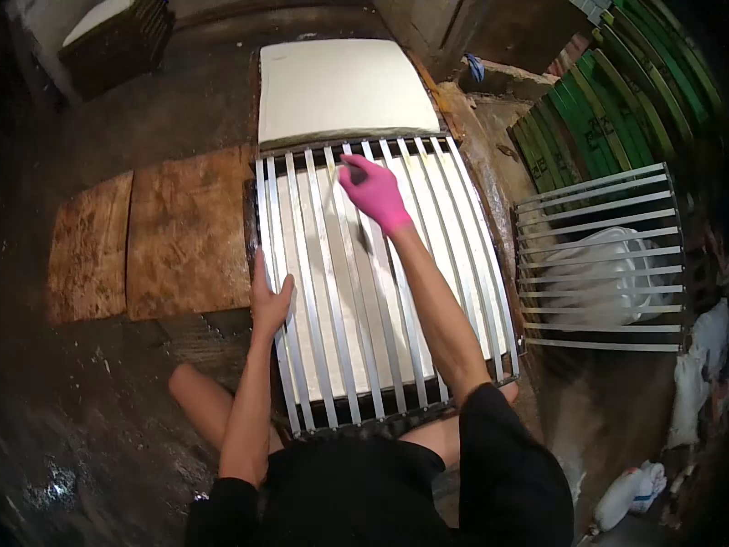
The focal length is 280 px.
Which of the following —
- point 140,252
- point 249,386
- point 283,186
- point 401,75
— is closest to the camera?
point 249,386

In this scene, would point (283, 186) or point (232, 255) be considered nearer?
point (283, 186)

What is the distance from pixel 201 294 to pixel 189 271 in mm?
90

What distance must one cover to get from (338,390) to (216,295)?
1.637 feet

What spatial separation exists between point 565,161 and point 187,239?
4.536ft

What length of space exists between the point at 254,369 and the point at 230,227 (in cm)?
56.2

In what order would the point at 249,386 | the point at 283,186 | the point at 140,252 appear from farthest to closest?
the point at 140,252 > the point at 283,186 > the point at 249,386

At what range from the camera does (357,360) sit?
19.68 inches

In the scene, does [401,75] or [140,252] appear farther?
[140,252]

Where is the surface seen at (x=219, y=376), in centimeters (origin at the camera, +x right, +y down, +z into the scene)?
(-40.6, 29.4, 68.1)

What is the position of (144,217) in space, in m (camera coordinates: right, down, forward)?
(-0.779, -0.207, 0.759)

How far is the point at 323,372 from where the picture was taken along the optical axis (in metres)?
0.49

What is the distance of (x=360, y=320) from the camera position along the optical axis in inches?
20.28

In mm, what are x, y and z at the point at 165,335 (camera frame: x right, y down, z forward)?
(-616, 194, 699)

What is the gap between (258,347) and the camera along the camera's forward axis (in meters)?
0.43

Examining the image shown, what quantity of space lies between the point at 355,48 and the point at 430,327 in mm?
836

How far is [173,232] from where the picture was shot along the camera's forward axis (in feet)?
2.54

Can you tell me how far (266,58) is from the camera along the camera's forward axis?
647 mm

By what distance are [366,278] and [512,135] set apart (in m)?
1.06

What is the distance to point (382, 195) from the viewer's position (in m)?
0.41

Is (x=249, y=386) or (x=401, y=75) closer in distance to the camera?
(x=249, y=386)

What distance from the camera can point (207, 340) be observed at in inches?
28.58

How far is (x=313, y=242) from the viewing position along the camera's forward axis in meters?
0.54
